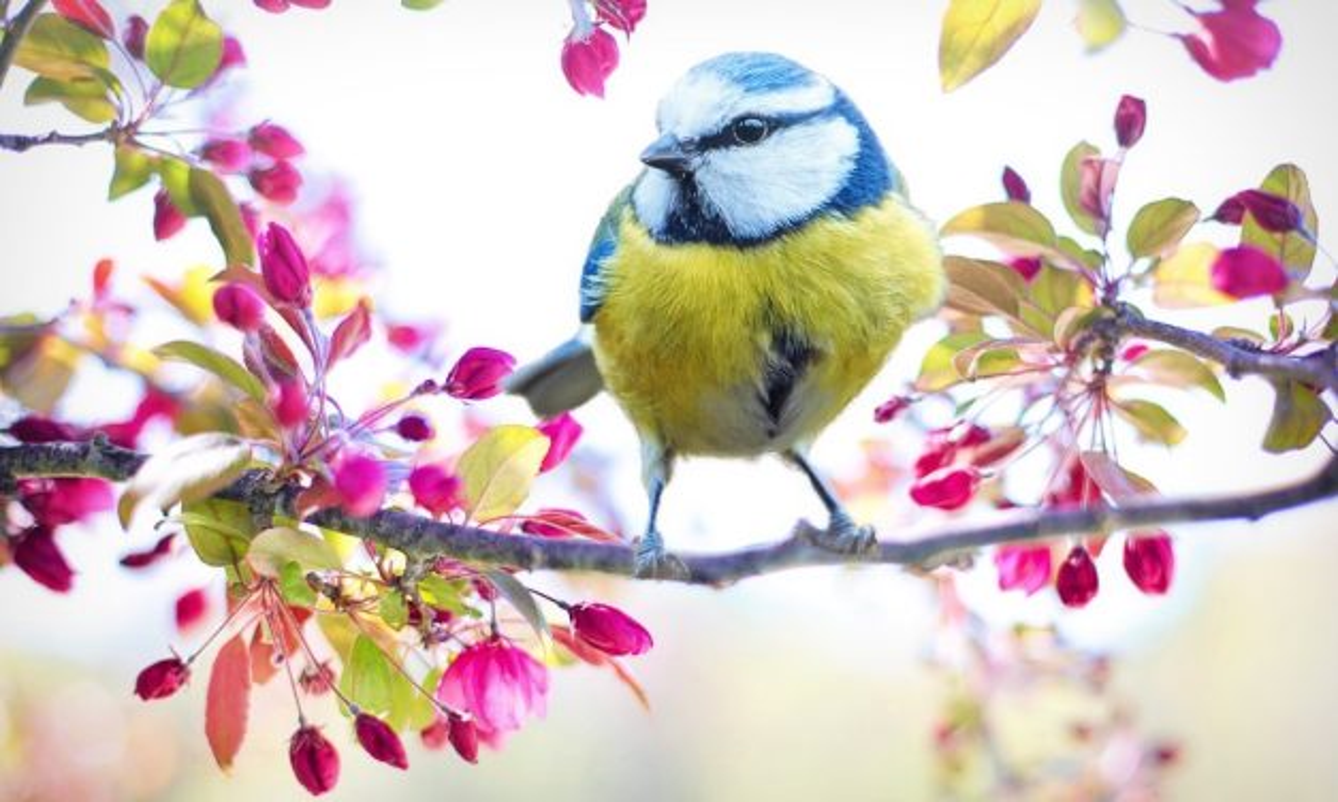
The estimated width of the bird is 0.053 m.
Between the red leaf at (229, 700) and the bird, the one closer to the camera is the red leaf.
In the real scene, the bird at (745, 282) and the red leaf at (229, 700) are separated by 0.117 m, point to point.
